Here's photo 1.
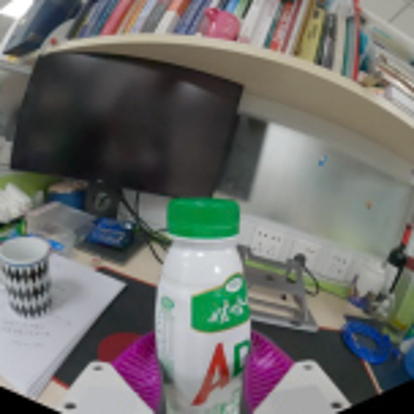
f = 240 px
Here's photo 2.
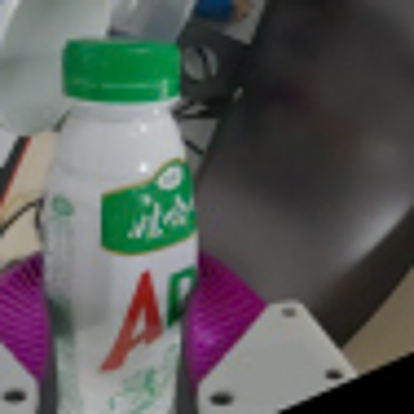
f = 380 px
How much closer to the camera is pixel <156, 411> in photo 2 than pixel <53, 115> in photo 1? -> 30.3 centimetres
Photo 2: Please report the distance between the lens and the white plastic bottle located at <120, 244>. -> roughly 10.2 centimetres
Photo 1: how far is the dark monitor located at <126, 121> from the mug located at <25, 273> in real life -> roughly 39.7 centimetres
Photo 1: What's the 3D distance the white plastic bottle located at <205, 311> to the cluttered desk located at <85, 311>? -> roughly 29.9 centimetres
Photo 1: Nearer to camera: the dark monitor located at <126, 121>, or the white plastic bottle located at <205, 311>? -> the white plastic bottle
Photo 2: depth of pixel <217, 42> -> roughly 47.0 centimetres
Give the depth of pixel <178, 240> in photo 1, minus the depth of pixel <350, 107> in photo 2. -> -28.9 centimetres
